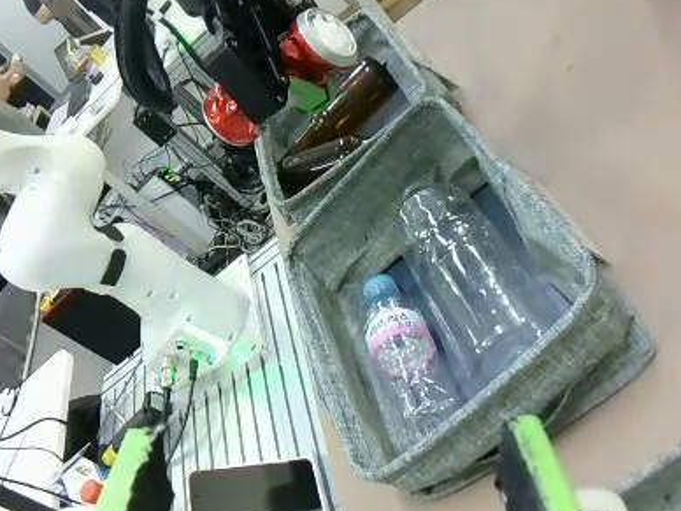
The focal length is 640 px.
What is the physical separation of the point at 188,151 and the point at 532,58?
1881 millimetres

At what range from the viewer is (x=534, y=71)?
67.7cm

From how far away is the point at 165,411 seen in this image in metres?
0.943

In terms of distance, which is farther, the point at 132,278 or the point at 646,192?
the point at 132,278

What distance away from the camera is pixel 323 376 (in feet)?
1.648

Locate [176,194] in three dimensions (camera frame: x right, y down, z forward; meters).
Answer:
(-0.643, -0.242, 2.420)

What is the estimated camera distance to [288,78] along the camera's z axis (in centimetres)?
41.8

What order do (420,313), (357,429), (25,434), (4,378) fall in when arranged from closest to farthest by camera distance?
(357,429), (420,313), (25,434), (4,378)

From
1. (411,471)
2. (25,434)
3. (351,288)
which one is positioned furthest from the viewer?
(25,434)

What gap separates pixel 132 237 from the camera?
89.8 cm

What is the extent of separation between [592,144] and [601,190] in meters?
0.060

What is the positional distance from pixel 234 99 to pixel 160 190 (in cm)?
208.8

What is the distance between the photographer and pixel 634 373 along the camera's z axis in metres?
0.415

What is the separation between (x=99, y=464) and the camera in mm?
1004

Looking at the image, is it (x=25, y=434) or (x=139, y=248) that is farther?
(x=25, y=434)

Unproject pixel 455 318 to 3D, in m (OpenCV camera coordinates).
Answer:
(0.102, 0.056, 0.552)

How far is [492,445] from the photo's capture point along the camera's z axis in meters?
0.416

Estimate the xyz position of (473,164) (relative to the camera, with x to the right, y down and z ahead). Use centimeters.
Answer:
(13.0, -8.9, 60.9)

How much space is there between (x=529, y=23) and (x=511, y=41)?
0.034 metres

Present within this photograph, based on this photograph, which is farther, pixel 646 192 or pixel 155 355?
pixel 155 355

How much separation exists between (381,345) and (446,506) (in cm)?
14.5

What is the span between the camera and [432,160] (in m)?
0.612

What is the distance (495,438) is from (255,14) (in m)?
0.332
